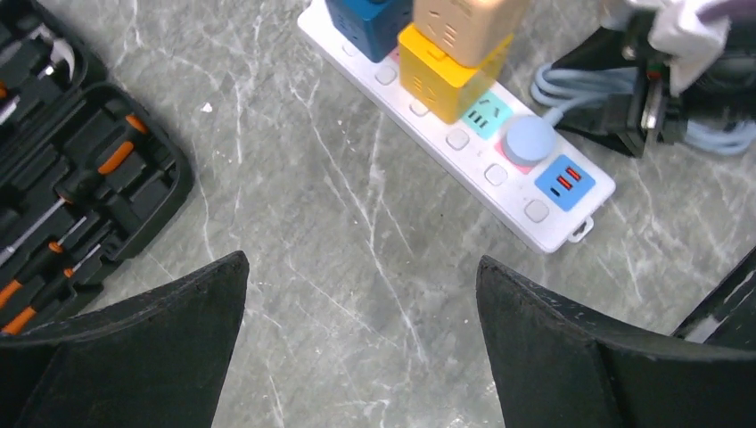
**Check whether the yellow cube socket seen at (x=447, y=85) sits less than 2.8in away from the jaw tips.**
Nope.

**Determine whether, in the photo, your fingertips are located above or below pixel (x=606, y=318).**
Above.

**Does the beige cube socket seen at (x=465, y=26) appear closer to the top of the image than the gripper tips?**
Yep.

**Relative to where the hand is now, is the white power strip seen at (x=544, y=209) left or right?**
right

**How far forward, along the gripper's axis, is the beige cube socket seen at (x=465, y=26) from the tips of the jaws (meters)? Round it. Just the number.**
0.14

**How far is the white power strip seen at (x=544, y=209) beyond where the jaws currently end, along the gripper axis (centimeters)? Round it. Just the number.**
11

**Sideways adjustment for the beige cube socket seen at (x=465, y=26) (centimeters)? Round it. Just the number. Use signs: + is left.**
-6

